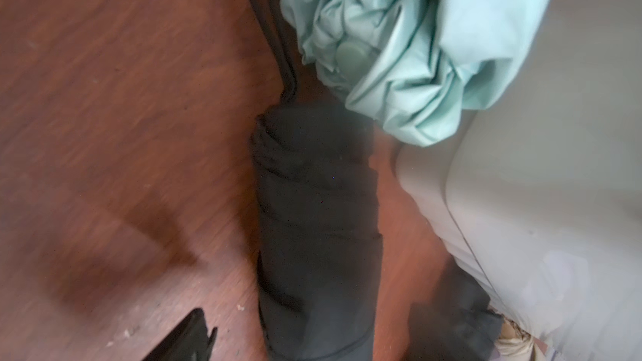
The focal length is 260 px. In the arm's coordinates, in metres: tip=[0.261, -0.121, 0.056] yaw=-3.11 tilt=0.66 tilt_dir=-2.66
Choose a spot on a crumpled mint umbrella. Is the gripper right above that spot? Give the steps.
Crumpled mint umbrella: pixel (408, 34)
Spot straight below the gripper: (307, 308)
Gap right in the image ~ 0.024 m
Gap up in the image ~ 0.090 m
Image right, in the arm's axes = (cos(yaw), sin(yaw)) = (cos(-3.11), sin(-3.11)) = (-1.000, -0.032)
Image up, in the arm's axes = (-sin(yaw), cos(yaw)) = (0.032, -1.000)
Move = gap right * image right + gap up * image up = 0.024 * (-1.000, -0.032) + 0.090 * (0.032, -1.000) = (-0.021, -0.091) m
Goal = tip + move = (0.261, -0.121) + (-0.021, -0.091) = (0.240, -0.212) m
Distance to move = sqrt((-0.021)**2 + (-0.091)**2) = 0.093 m
Lined up (within 0.02 m)? 0.093 >= 0.02, so no
